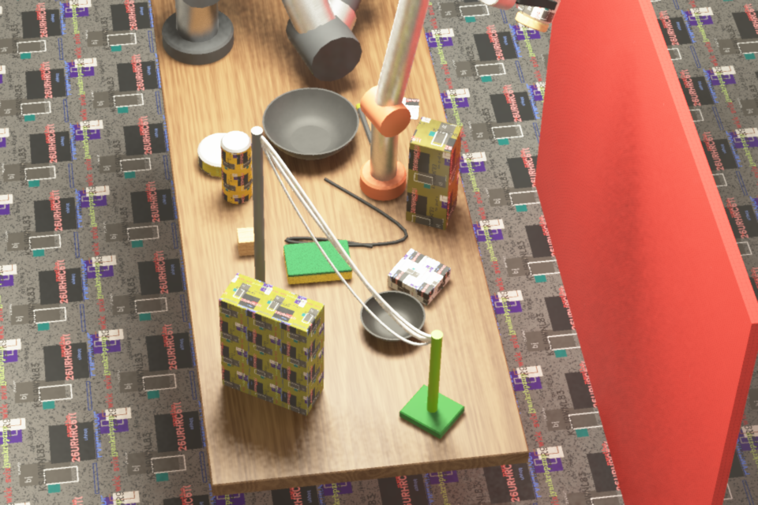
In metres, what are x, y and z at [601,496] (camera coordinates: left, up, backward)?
(-0.437, -0.481, -4.389)

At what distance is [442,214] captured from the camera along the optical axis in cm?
385.5

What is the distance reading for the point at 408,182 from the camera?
382.7 centimetres

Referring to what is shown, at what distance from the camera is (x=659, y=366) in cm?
398.7

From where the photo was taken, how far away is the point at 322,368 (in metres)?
3.59

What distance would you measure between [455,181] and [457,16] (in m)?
1.56

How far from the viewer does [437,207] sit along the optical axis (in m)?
3.85

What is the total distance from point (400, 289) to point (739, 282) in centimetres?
61.7

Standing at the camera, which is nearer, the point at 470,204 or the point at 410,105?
the point at 410,105

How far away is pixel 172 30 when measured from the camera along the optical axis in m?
4.17

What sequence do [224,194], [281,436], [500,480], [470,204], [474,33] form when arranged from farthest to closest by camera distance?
[474,33], [470,204], [500,480], [224,194], [281,436]

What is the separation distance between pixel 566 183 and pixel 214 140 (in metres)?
0.96

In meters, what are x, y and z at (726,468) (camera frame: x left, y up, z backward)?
(-0.568, -0.353, -3.653)

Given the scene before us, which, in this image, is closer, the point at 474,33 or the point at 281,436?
the point at 281,436

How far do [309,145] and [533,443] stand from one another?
2.813 ft

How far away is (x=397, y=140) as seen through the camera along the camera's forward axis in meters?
3.86

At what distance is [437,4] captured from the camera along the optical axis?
5382 millimetres
